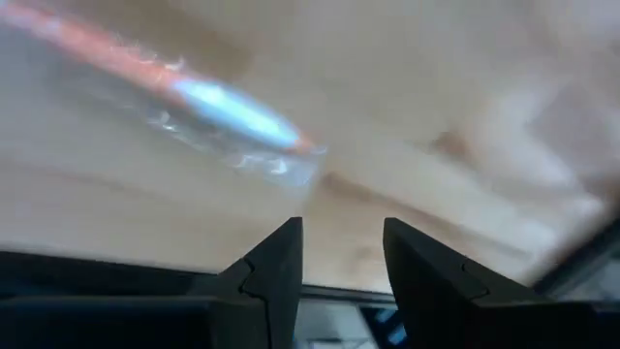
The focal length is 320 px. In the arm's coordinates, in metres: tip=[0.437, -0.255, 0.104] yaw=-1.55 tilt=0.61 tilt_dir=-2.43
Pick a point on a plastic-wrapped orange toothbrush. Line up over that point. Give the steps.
Plastic-wrapped orange toothbrush: pixel (225, 114)
Going straight down, the gripper lands at: (266, 109)
Offset right in the picture: about -0.021 m
Offset up in the picture: about 0.003 m
Picture right, in the arm's axes = (cos(yaw), sin(yaw)) = (cos(-1.55), sin(-1.55)) = (0.021, -1.000)
Picture up, in the arm's axes = (-sin(yaw), cos(yaw)) = (1.000, 0.021)
Move = offset right * picture right + offset up * picture up = -0.021 * (0.021, -1.000) + 0.003 * (1.000, 0.021) = (0.003, 0.021) m
New position = tip + move = (0.437, -0.255) + (0.003, 0.021) = (0.440, -0.234) m
Length of the move = sqrt(0.003^2 + 0.021^2) = 0.021 m
Lined up to begin with (within 0.02 m)? 0.021 >= 0.02, so no
